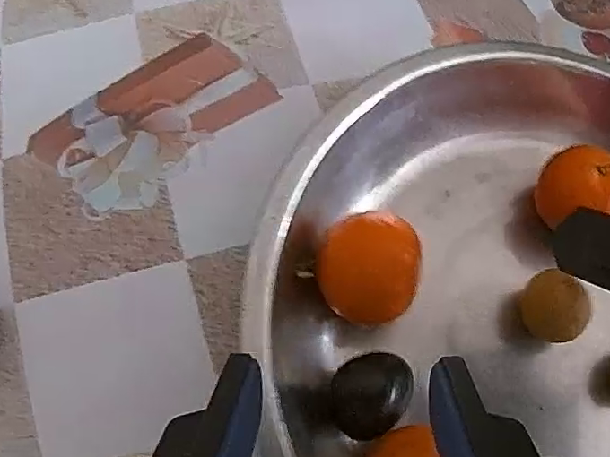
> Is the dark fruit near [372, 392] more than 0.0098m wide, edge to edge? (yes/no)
yes
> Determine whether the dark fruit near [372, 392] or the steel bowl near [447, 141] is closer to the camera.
dark fruit
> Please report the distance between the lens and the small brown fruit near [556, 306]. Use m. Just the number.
0.180
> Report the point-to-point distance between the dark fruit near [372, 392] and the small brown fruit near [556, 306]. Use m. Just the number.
0.072
